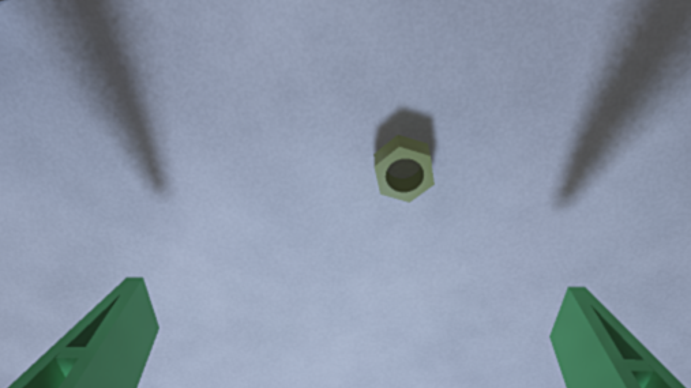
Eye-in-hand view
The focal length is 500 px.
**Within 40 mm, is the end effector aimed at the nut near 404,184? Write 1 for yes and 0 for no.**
1

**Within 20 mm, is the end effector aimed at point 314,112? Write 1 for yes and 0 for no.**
0

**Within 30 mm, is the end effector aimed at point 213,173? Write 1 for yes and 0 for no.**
0

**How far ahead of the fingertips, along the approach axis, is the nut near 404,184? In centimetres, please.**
2.1 cm.

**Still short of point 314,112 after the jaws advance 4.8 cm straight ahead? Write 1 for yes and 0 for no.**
0

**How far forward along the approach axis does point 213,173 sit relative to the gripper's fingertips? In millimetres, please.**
25 mm.

